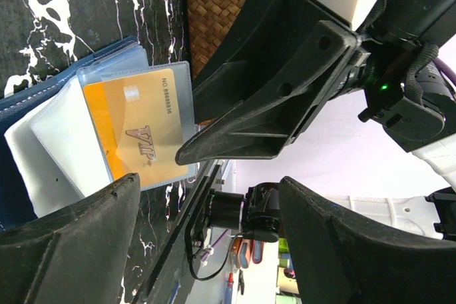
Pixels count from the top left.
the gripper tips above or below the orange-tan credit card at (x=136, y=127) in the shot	below
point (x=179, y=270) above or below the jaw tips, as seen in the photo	below
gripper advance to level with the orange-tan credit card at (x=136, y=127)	4.8 centimetres
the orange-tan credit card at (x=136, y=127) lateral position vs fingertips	left 4.7 centimetres
